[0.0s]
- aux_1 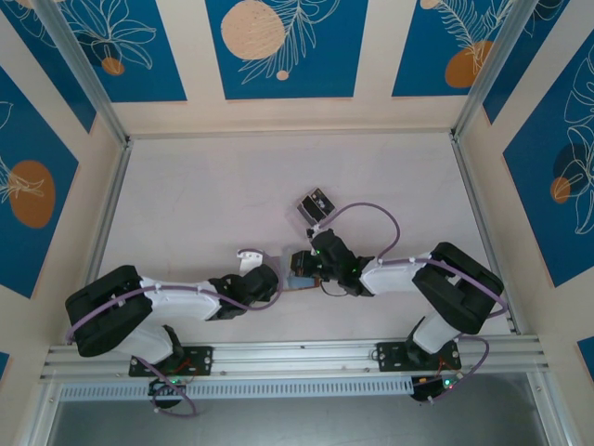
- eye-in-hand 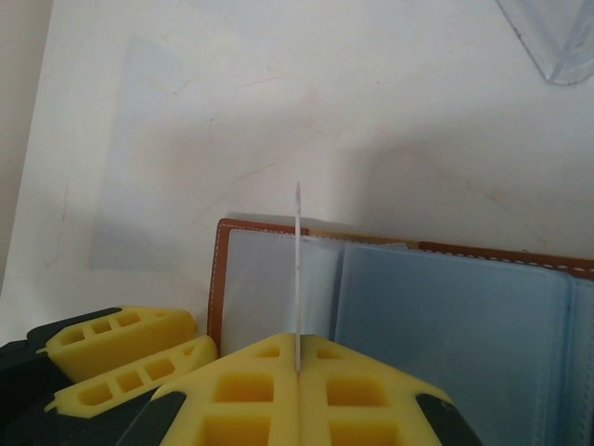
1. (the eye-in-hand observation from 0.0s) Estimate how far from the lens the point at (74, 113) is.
Roughly 14.8 inches.
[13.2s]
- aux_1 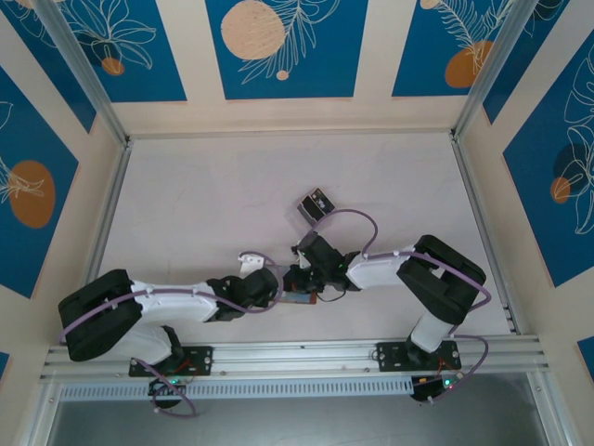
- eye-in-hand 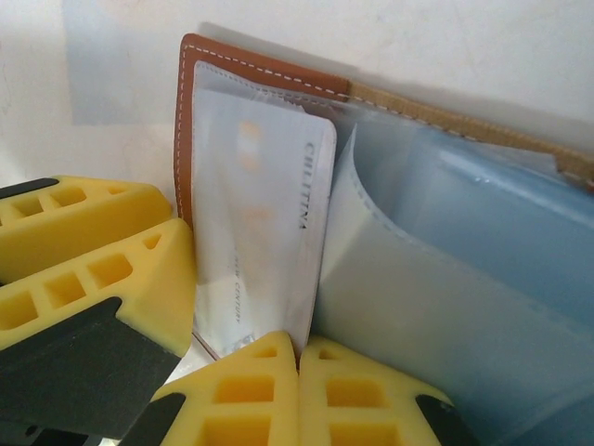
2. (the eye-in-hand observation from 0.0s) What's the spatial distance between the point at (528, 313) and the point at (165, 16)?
Roughly 11.2 inches.
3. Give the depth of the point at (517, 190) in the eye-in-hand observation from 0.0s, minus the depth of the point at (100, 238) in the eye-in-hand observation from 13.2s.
-1.0 inches.
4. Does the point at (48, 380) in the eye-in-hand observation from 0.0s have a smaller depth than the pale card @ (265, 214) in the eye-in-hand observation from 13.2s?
No.
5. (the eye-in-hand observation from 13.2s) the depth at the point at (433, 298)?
Roughly 2.6 inches.
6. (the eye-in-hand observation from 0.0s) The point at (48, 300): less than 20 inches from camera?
Yes.
